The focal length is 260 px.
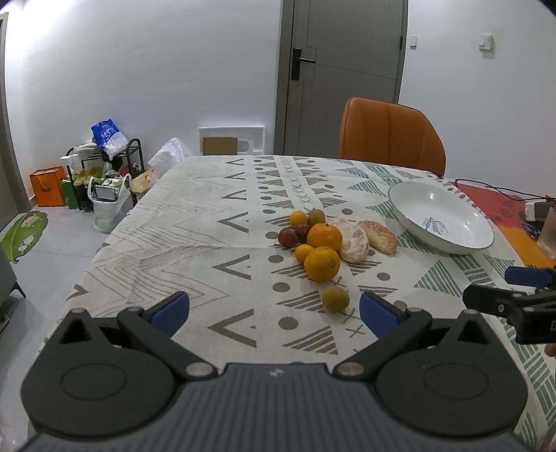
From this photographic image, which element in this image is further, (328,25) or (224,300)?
(328,25)

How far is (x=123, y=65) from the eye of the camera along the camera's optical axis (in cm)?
129.6

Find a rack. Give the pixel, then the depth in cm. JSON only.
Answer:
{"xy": [136, 147], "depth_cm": 159.3}

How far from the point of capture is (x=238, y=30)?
1.275m

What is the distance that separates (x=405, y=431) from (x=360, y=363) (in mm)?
26

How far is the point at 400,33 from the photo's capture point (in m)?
1.266

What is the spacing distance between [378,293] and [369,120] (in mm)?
724

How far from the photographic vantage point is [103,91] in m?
1.372

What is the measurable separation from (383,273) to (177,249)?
0.254 m

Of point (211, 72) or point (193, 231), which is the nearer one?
point (193, 231)

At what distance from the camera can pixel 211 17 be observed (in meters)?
1.199

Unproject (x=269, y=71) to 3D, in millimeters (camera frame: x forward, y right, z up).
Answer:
(1457, -44, 1046)

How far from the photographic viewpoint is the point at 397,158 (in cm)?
86.9

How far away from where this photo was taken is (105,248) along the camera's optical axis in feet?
0.954

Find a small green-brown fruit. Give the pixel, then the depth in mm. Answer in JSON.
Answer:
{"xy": [335, 298], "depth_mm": 238}

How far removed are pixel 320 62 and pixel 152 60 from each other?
114.0 cm

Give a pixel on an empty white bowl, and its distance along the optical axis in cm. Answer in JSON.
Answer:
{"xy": [410, 198], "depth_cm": 42.8}

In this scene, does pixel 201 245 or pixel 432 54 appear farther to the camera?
pixel 432 54

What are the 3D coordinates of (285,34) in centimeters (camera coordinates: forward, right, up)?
(130.6, 6.2, 126.9)

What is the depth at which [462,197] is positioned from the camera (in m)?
0.475
